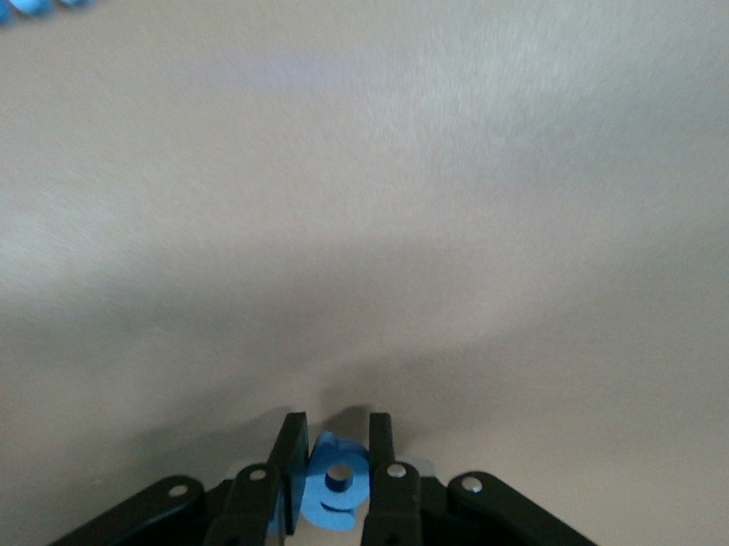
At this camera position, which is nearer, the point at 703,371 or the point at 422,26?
the point at 422,26

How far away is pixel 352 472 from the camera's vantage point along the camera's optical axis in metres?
0.14

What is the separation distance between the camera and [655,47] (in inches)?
5.96

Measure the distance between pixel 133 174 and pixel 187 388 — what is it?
82mm

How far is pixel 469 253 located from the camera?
0.16 meters

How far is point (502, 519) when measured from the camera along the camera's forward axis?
96 millimetres

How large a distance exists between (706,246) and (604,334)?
0.05 meters

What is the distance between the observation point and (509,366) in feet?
0.56

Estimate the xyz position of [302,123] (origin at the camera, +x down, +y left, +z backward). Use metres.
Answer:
(-0.053, 0.023, -0.154)

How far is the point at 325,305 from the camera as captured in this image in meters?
0.17

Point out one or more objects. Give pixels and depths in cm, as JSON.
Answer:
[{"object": "small blue toy letter", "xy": [334, 487], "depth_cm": 14.6}]

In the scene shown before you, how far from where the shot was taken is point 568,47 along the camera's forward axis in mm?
151

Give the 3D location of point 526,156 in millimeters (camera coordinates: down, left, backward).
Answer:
(-42, -57, -157)

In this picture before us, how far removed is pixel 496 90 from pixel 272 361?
0.13m

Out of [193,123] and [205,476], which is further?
[205,476]

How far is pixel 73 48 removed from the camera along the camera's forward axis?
14.8 centimetres

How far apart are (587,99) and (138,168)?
0.526 feet
